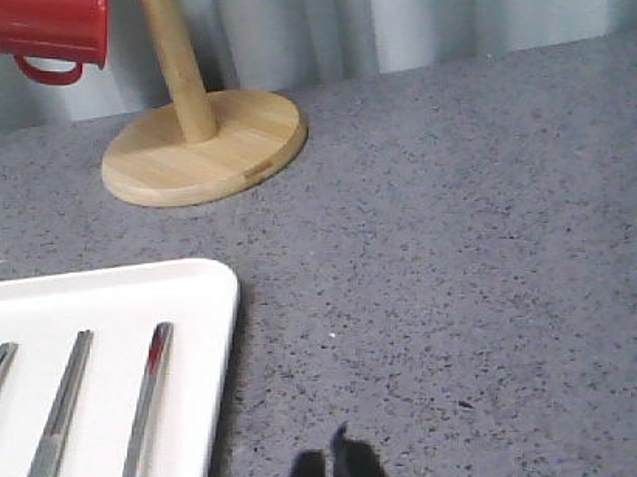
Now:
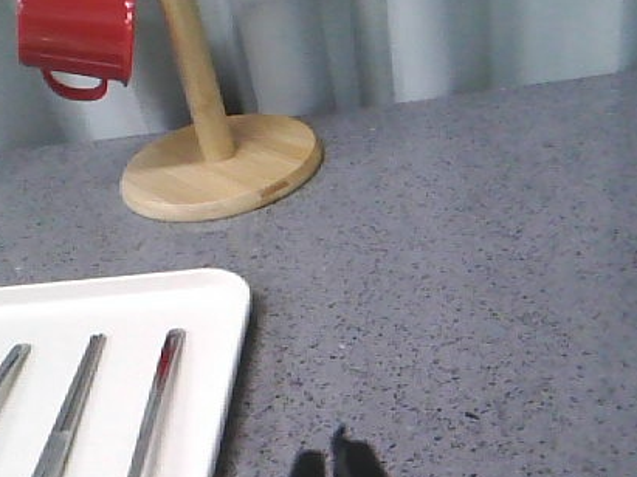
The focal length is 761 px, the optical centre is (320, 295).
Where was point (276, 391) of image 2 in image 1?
[268, 384]
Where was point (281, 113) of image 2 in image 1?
[263, 88]
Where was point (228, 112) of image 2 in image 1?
[208, 89]
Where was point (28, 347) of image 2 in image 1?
[15, 346]
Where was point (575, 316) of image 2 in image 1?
[567, 297]
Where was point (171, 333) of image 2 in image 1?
[159, 327]
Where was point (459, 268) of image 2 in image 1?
[449, 249]
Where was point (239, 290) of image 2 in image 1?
[226, 279]
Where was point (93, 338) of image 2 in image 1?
[80, 334]
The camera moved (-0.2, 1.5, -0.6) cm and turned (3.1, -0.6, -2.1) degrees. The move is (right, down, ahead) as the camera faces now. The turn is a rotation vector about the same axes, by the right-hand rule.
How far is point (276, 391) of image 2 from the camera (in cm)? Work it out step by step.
Match in image 1: (268, 384)
Lens distortion: small
Corrected for the turn = (268, 384) rotated by (-3.1, 0.6, 2.1) degrees = (272, 424)
Disparity in y = 424 - 391 = 33 px
Pixels from centre = 424 - 295 = 129 px
Depth = (focal length * move down - pixels from centre * move ahead) / disparity = (761 * 1.5 - 129 * (-0.6)) / 33 = (1141.5 - (-77.4)) / 33 = 1218.9 / 33 = 36.9 cm
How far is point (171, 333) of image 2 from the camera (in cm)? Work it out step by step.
Match in image 1: (159, 327)
Lens distortion: small
Corrected for the turn = (159, 327) rotated by (-3.1, 0.6, 2.1) degrees = (165, 362)
Disparity in y = 362 - 333 = 29 px
Pixels from centre = 362 - 295 = 67 px
Depth = (focal length * move down - pixels from centre * move ahead) / disparity = (761 * 1.5 - 67 * (-0.6)) / 29 = (1141.5 - (-40.2)) / 29 = 1181.7 / 29 = 40.7 cm
